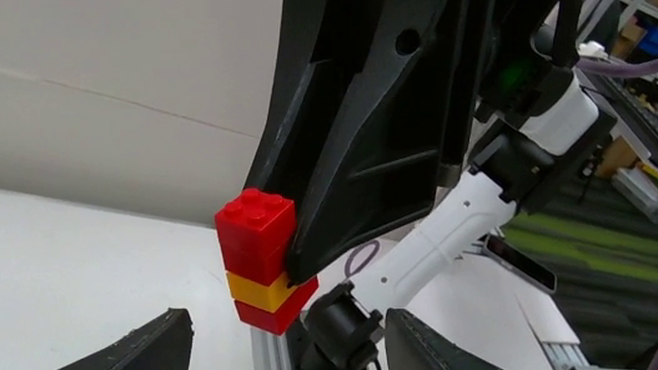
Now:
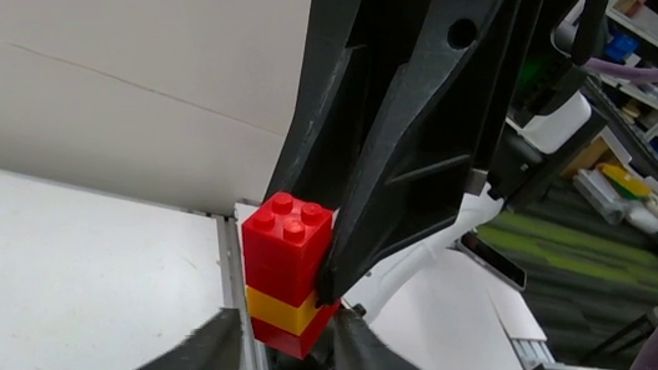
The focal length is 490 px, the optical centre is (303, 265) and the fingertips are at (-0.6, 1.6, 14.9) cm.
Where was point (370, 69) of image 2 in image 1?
[341, 81]
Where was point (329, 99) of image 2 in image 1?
[295, 108]
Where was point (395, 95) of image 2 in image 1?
[351, 100]
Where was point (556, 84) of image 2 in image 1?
[538, 85]
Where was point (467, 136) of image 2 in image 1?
[433, 135]
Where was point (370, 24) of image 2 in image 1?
[333, 41]
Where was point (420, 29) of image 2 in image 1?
[371, 41]
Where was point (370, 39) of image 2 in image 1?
[333, 54]
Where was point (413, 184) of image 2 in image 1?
[384, 180]
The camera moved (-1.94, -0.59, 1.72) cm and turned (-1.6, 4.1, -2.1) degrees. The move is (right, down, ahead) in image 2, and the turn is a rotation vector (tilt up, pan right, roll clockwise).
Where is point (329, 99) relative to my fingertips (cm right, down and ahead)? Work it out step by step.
Same point in image 1: (295, 108)
Lens distortion: small
With the camera's turn undone = (295, 108) rotated by (1.6, -4.1, 2.1) degrees = (266, 91)
Disparity in x = 266 − 329 = -63 px
Pixels from centre = 266 − 303 = -37 px
Depth = (focal length × move right − pixels from centre × move ahead) / disparity = (490 × (-1.94) − (-37) × 1.72) / (-63) = (-950.6 − (-63.64)) / (-63) = -886.96 / (-63) = 14.1 cm
Right of the camera = (x − centre x) × depth / focal length = (329 − 303) × 14.1 / 490 = 0.7 cm
Down from the camera = (y − centre y) × depth / focal length = (99 − 265) × 14.1 / 490 = -4.8 cm
Offset = (right, down, depth) − fingertips = (0.7, -4.8, 14.1) − (-0.6, 1.6, 14.9) = (1.3, -6.4, -0.8) cm
Is that point where the fingertips would close? no
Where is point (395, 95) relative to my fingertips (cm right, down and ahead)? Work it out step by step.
Same point in image 1: (351, 100)
Lens distortion: small
With the camera's turn undone = (351, 100) rotated by (1.6, -4.1, 2.1) degrees = (322, 87)
Disparity in x = 322 − 395 = -73 px
Pixels from centre = 322 − 303 = 19 px
Depth = (focal length × move right − pixels from centre × move ahead) / disparity = (490 × (-1.94) − 19 × 1.72) / (-73) = (-950.6 − 32.68) / (-73) = -983.28 / (-73) = 13.5 cm
Right of the camera = (x − centre x) × depth / focal length = (395 − 303) × 13.5 / 490 = 2.5 cm
Down from the camera = (y − centre y) × depth / focal length = (95 − 265) × 13.5 / 490 = -4.7 cm
Offset = (right, down, depth) − fingertips = (2.5, -4.7, 13.5) − (-0.6, 1.6, 14.9) = (3.1, -6.3, -1.4) cm
Is that point where the fingertips would close? no
